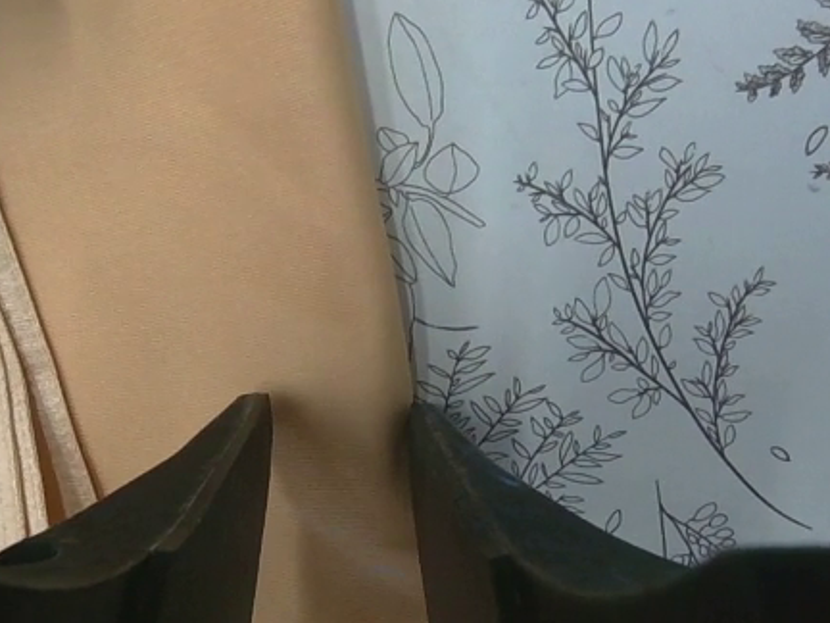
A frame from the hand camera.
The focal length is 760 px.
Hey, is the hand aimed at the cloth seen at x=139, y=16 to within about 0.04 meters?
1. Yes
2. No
2. No
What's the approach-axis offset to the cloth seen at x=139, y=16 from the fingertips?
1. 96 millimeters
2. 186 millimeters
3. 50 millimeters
3. 50 millimeters
